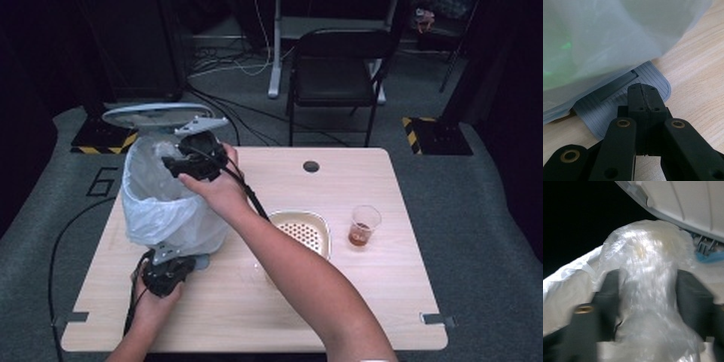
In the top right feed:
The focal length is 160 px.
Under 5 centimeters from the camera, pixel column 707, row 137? no
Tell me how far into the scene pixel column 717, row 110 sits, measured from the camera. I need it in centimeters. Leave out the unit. 13.1
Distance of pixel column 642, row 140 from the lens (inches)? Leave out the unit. 3.1
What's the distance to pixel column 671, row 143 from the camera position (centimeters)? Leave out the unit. 6.5
